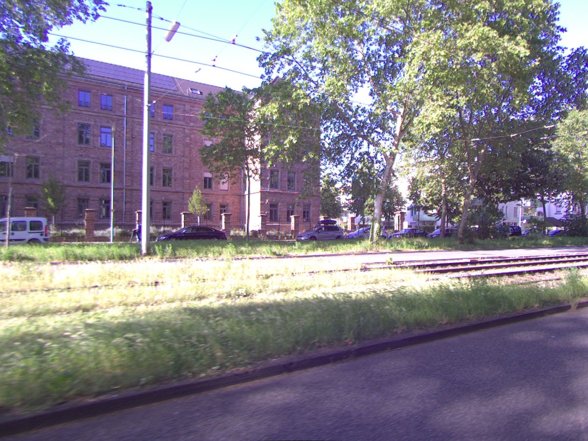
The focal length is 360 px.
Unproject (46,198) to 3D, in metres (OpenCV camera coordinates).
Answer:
(-21.79, -1.84, 32.37)

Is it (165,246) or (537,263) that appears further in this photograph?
(165,246)

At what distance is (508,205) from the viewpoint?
68.2 m

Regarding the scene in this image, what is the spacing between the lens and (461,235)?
2886 cm

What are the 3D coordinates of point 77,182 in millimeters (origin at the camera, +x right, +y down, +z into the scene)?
(-22695, -3775, 38408)

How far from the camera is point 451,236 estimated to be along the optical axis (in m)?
31.9

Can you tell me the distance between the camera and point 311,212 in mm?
46125

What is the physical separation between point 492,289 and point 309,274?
426 centimetres

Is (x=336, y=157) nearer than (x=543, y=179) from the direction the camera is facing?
Yes

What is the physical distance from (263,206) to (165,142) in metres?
13.7

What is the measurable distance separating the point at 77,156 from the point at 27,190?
5.64 meters

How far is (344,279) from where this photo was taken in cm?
879

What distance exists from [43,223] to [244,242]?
37.9 feet

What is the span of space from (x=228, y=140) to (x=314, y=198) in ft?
70.0

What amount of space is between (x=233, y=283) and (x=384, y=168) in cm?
1821

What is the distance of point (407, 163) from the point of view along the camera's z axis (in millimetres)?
35776

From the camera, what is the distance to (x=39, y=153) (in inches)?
1450

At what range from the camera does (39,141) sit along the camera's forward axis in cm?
3687

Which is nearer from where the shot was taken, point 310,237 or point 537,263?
point 537,263

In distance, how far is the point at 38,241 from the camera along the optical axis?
62.4 ft

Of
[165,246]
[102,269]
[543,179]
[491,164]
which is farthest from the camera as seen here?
[543,179]

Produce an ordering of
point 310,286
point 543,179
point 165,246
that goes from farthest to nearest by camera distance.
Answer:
point 543,179 → point 165,246 → point 310,286

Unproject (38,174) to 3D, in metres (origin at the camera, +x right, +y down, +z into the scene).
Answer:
(-25.60, -4.43, 36.81)
